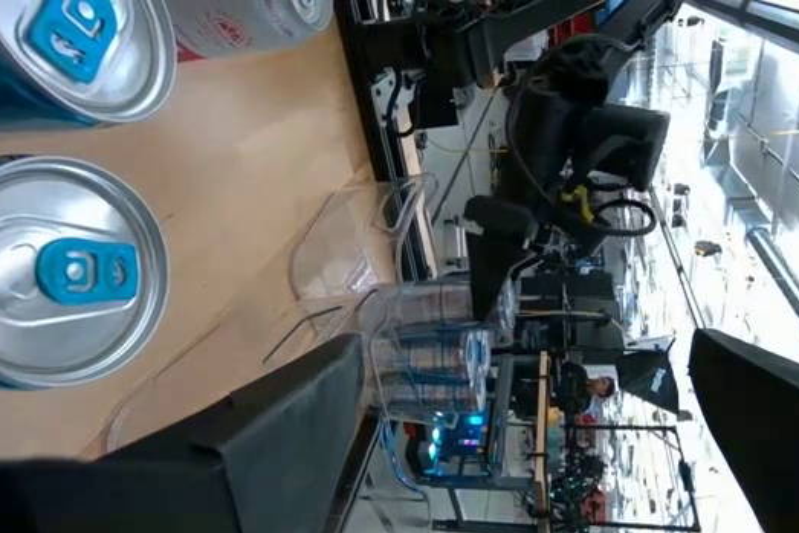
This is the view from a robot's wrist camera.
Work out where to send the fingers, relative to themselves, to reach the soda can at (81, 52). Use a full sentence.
The end effector reaches the soda can at (81, 52) with its fingertips after moving 4 inches left, 3 inches up and 1 inch forward.
